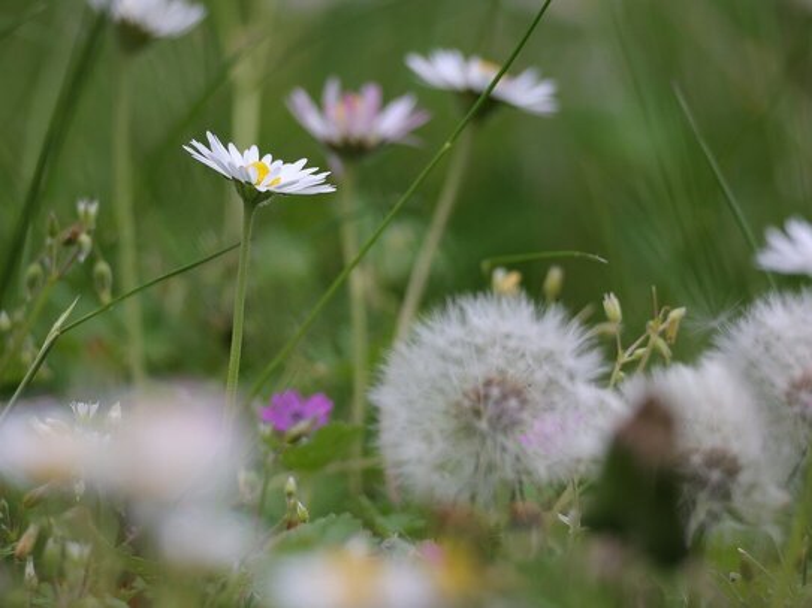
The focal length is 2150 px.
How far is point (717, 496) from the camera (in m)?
0.317
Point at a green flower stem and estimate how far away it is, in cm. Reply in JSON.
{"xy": [127, 223], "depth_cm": 44.8}
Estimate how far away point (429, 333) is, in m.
0.357
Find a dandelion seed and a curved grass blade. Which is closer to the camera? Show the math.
Dandelion seed: pixel (491, 399), depth ≈ 34.3 cm
Curved grass blade: pixel (720, 177), depth ≈ 40.5 cm
Comparison: 34.3 < 40.5
Closer to the camera: dandelion seed
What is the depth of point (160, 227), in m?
0.516
